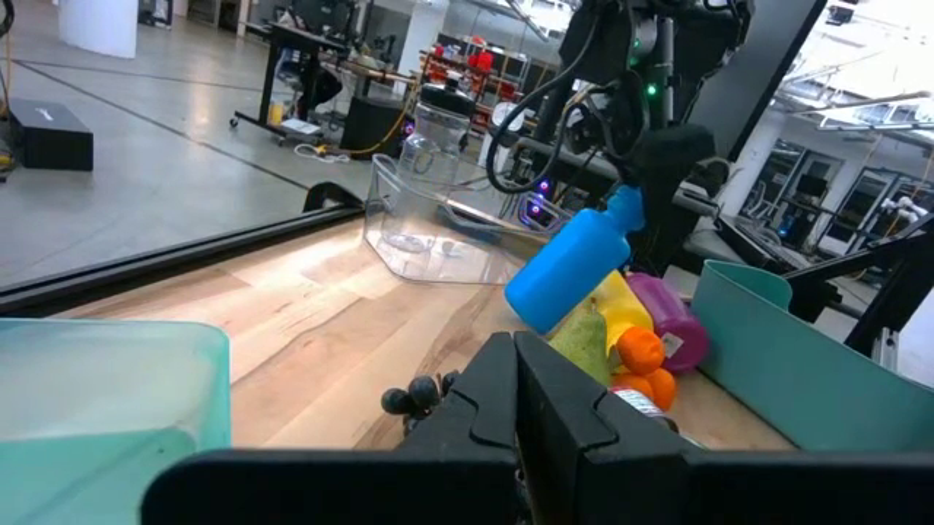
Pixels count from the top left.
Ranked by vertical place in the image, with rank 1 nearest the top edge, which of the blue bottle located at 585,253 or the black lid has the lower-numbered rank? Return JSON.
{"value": "the black lid"}
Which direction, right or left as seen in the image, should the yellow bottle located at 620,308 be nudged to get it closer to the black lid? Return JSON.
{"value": "left"}
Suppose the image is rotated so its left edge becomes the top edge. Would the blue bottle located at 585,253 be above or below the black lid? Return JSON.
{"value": "below"}
